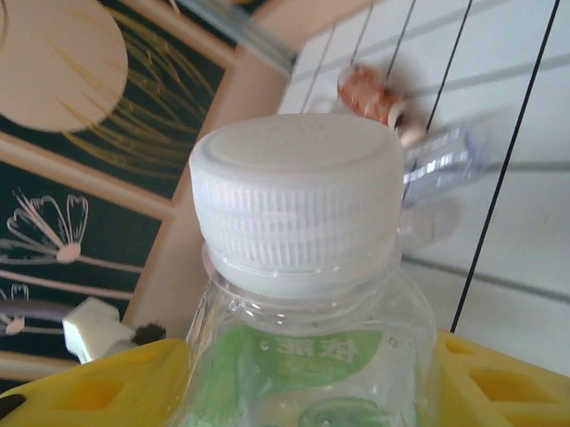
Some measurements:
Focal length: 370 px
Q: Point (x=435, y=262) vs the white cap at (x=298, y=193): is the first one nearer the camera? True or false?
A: false
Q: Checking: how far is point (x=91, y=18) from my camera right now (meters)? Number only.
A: 0.657
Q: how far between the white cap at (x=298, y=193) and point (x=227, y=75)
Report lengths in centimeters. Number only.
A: 79.0
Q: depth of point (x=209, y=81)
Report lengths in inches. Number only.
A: 30.4
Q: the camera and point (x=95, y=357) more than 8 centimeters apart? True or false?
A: true
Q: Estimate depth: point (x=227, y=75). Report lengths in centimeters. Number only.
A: 79.3
